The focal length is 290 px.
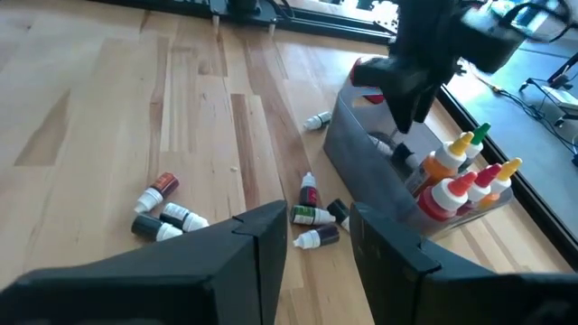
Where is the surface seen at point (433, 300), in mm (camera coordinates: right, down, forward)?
(26, 26, 54)

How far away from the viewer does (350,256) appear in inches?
11.93

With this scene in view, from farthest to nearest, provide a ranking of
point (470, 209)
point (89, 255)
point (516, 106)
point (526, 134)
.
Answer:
point (516, 106)
point (526, 134)
point (470, 209)
point (89, 255)

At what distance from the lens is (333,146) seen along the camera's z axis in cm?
37.5

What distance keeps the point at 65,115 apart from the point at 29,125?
0.033 m

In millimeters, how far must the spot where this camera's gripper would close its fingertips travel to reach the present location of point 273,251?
35

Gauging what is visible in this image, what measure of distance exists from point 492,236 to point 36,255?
1.589 ft

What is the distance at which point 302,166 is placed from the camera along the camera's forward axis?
0.368m

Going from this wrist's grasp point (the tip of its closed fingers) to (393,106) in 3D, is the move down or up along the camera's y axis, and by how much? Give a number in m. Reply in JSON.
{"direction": "up", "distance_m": 0.081}

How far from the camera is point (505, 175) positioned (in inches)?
10.71

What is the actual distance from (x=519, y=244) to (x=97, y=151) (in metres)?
0.521

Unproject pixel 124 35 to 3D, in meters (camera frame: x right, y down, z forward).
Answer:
(-0.262, -0.195, 0.447)

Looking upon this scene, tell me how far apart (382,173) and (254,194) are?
0.453ft

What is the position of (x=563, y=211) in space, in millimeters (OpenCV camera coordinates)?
(1711, 317, 1843)

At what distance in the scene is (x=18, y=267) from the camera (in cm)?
22.3

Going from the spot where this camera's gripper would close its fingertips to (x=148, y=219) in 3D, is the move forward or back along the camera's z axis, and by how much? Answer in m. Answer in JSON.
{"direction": "forward", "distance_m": 0.147}

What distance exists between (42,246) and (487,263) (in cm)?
45.0

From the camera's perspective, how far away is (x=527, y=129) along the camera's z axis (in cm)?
241.1

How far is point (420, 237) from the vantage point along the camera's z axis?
7.4 cm

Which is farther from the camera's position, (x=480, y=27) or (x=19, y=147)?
(x=19, y=147)

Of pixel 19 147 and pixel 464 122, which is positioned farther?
pixel 464 122

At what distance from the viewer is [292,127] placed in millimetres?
410

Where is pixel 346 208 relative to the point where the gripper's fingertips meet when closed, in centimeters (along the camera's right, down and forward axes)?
(4.7, 3.2, 21.5)

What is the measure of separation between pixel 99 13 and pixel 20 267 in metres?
0.418

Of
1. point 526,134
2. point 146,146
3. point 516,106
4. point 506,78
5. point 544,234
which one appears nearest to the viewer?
point 146,146

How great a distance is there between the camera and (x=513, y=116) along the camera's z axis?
2.500 m

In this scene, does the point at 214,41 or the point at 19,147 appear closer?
the point at 19,147
